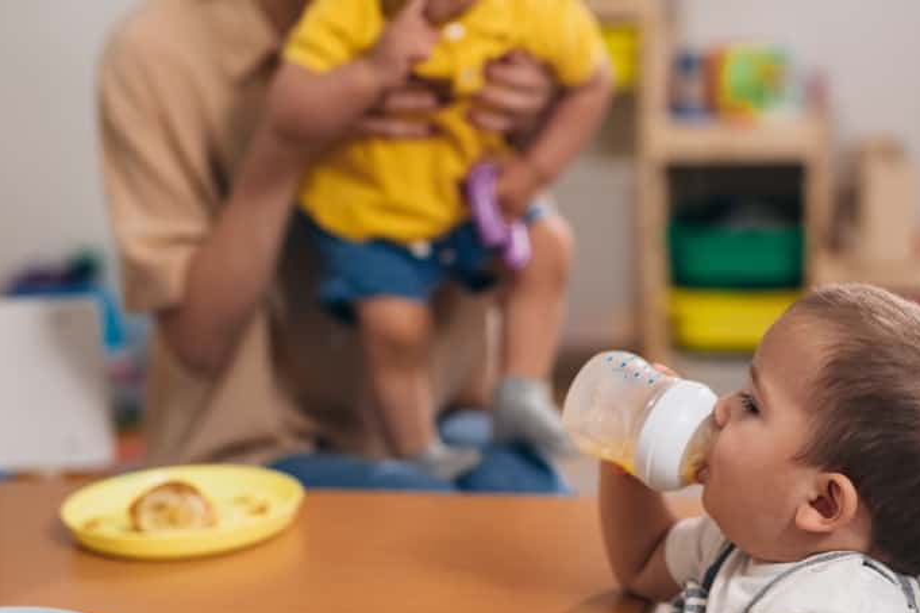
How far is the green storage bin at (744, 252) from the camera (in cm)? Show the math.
Edges: (668, 255), (803, 256)
Physical size ≈ 34.0 cm
Apparent size = √((803 - 668)² + (256 - 255)²) = 135 px
Focal length ≈ 1440 px
Distance from the camera = focal length × physical size / apparent size = 1440 × 34.0 / 135 = 362.7 cm
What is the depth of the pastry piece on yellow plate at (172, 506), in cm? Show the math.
Edges: (129, 515), (214, 508)
Physical size ≈ 7.3 cm
Apparent size = √((214 - 129)² + (515 - 508)²) = 85 px
Distance from the camera = focal length × physical size / apparent size = 1440 × 7.3 / 85 = 123.7 cm
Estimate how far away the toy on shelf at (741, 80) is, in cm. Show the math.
Edges: (669, 82), (798, 82)
Physical size ≈ 32.4 cm
Apparent size = 798 - 669 = 129 px
Distance from the camera = focal length × physical size / apparent size = 1440 × 32.4 / 129 = 361.7 cm
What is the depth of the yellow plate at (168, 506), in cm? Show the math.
Edges: (59, 518), (303, 504)
Physical size ≈ 21.9 cm
Apparent size = √((303 - 59)² + (518 - 504)²) = 244 px
Distance from the camera = focal length × physical size / apparent size = 1440 × 21.9 / 244 = 129.2 cm
